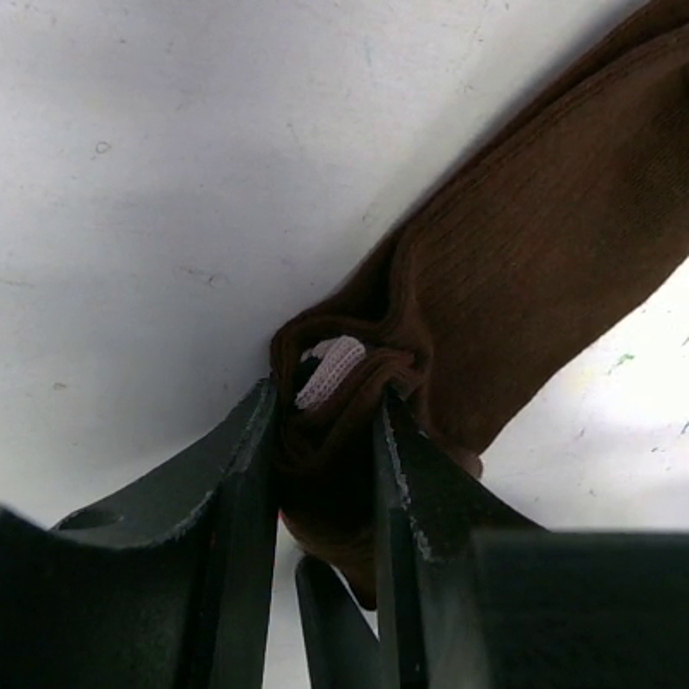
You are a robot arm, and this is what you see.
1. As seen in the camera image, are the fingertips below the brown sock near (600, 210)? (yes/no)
Yes.
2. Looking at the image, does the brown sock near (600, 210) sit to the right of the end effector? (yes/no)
yes
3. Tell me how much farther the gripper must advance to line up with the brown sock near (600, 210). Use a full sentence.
The fingertips would come level with the brown sock near (600, 210) after a forward move of 2.0 in.
